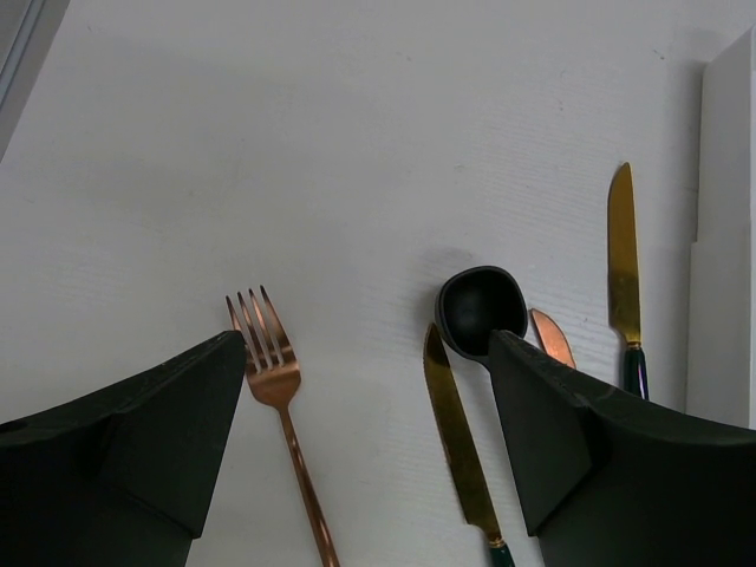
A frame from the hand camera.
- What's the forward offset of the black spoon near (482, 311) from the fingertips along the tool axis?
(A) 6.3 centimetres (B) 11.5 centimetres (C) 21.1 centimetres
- A
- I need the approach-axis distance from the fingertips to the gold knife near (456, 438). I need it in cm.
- 1.1 centimetres
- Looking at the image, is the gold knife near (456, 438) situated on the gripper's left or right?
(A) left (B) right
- B
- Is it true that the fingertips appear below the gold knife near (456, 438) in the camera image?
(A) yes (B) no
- B
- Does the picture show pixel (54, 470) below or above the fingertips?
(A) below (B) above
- A
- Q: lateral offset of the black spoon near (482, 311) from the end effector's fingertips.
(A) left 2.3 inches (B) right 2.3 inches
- B
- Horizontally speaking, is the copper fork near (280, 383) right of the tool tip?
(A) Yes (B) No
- B
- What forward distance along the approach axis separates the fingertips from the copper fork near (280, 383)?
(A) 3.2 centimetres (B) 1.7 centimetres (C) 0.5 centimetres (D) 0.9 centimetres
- A
